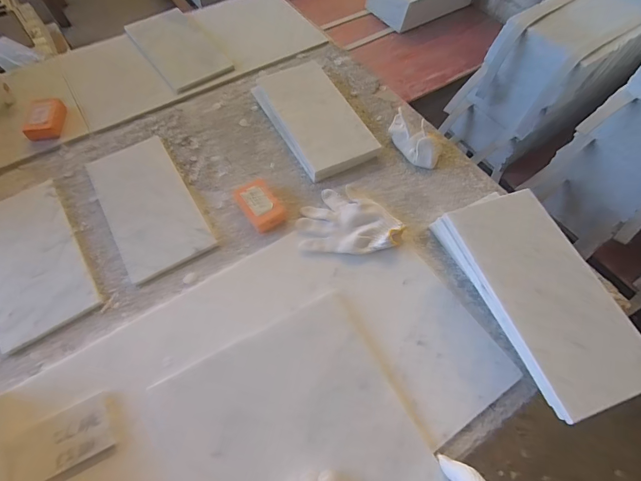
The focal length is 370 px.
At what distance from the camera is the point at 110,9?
2.19 meters

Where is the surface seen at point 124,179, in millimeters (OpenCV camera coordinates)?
(-374, -116, 711)

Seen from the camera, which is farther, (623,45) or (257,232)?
(623,45)

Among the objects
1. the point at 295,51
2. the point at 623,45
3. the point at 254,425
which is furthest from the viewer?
the point at 623,45

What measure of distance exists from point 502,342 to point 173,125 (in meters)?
0.76

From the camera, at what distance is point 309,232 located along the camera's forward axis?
2.158 ft

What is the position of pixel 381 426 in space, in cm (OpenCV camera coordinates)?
(8.5, 25.9, 51.8)

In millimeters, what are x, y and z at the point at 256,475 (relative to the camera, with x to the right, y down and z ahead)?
(-82, 301, 478)

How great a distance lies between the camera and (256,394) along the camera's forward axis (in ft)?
1.73

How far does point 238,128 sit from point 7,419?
0.62 meters

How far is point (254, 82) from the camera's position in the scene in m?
0.86

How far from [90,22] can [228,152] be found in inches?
82.09

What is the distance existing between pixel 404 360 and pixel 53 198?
2.275 ft

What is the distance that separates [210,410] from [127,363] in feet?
0.50

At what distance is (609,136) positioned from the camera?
1190 mm

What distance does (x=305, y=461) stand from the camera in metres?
0.48

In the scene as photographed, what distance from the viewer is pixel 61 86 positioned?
0.83m

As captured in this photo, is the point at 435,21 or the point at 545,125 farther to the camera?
the point at 435,21

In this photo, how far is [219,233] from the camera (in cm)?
67.4

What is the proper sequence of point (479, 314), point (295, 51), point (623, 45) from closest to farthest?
point (479, 314) < point (295, 51) < point (623, 45)

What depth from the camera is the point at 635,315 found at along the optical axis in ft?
4.51

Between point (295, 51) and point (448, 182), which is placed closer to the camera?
point (448, 182)

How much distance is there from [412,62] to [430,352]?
1.67 m
